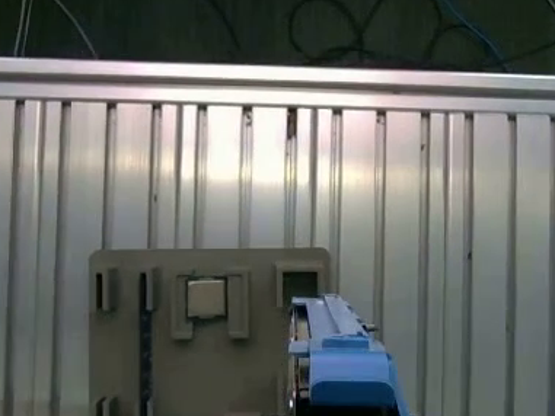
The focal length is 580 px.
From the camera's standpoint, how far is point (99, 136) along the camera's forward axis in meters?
0.518

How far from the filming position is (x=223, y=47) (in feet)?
4.523

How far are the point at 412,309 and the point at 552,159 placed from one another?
189mm

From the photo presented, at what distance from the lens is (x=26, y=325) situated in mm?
507

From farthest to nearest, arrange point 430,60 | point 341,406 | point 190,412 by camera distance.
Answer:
point 430,60
point 190,412
point 341,406

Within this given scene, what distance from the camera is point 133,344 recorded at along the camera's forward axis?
49.6 cm

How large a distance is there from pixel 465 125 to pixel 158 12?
104.8cm

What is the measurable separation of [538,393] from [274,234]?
276mm

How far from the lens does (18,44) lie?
138.9 cm

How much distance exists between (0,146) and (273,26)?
3.178ft

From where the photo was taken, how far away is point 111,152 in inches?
20.49

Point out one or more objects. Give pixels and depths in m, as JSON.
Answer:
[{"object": "grey plastic fixture", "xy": [211, 345], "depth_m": 0.497}]

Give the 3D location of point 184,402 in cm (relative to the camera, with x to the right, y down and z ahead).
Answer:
(-8.0, 16.7, 49.4)

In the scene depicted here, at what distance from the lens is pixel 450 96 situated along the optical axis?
1.708 ft

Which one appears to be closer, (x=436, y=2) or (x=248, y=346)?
(x=248, y=346)

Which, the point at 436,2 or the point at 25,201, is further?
the point at 436,2

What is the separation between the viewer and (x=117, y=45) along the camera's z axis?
138.3 centimetres

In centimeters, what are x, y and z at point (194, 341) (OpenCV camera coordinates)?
(-7.1, 11.5, 49.7)
